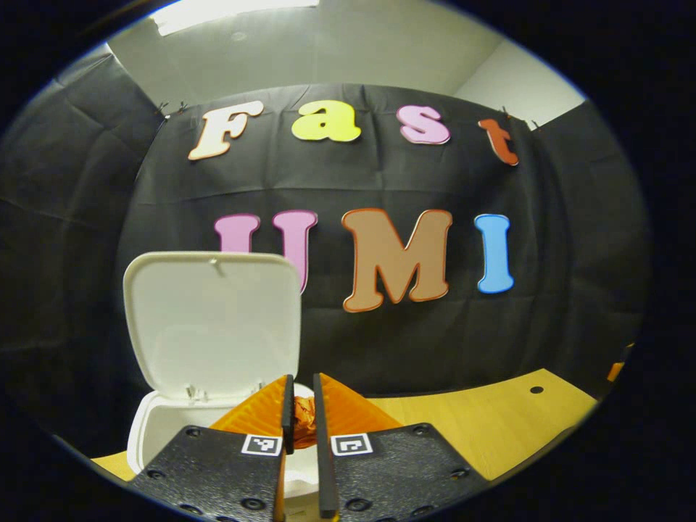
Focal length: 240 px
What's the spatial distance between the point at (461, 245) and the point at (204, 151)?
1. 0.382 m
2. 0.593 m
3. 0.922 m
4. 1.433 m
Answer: 3. 0.922 m
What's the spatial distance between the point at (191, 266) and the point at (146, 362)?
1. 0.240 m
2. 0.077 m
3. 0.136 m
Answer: 3. 0.136 m
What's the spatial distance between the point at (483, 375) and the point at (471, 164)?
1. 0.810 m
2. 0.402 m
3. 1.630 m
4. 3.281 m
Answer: 1. 0.810 m
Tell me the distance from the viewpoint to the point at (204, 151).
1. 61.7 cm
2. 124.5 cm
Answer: 1. 61.7 cm
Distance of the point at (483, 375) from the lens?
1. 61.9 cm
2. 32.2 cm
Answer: 1. 61.9 cm
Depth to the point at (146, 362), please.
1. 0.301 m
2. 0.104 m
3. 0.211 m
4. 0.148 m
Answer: 4. 0.148 m
